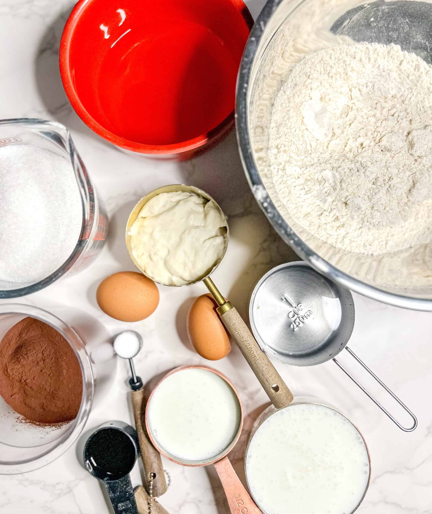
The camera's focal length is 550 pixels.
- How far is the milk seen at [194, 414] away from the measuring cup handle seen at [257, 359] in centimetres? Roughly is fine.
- 9 cm
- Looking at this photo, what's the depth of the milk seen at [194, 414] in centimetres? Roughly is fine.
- 50 cm
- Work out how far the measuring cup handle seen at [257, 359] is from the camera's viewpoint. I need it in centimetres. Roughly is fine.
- 46 cm
